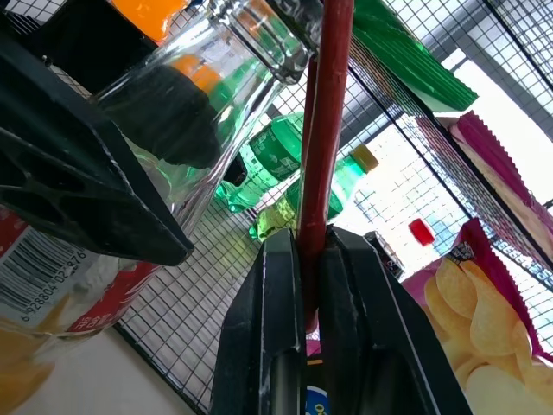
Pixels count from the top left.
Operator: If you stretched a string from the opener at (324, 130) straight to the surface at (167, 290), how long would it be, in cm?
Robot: Close to 20.2 cm.
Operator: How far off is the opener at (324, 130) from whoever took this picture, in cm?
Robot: It's roughly 8.0 cm from the lens.
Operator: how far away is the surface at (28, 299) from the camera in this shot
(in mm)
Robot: The camera is 96 mm from the surface at (28, 299).
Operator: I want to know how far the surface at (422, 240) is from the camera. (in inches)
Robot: Estimated at 13.7 in.
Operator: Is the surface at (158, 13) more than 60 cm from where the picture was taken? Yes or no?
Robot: No
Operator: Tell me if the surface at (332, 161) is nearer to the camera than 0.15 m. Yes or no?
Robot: Yes
